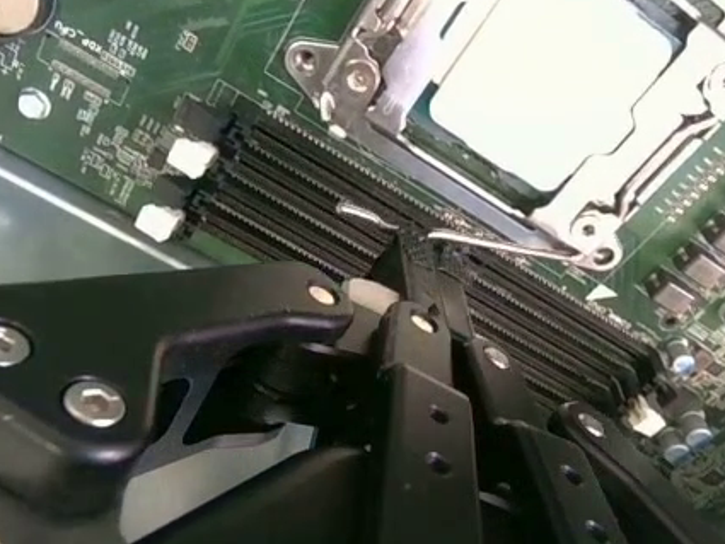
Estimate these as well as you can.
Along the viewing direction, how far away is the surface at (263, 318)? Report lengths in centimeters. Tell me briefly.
It's 9.8 centimeters away.
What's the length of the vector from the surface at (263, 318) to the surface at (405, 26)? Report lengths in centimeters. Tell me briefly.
Estimated: 8.3 centimeters.
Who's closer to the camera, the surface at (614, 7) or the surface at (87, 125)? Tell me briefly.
I'd say the surface at (614, 7).
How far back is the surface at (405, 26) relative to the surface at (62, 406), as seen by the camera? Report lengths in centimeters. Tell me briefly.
The gap is 8.4 centimeters.
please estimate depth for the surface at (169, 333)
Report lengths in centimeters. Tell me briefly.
That's 8.4 centimeters.
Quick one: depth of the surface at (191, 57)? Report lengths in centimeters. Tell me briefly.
Its depth is about 16.4 centimeters.
